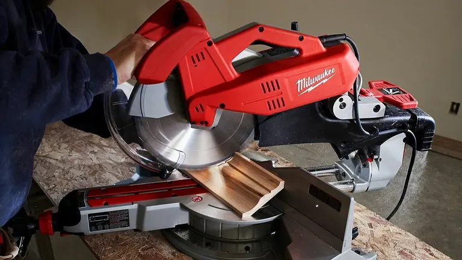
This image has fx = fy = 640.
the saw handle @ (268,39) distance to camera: 1.4 m.
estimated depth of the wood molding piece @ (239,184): 1.6 m.
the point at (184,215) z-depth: 1.6 m.
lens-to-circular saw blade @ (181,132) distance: 1.5 m.
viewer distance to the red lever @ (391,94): 1.7 m.
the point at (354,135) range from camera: 1.6 m.
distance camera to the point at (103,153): 2.1 m.
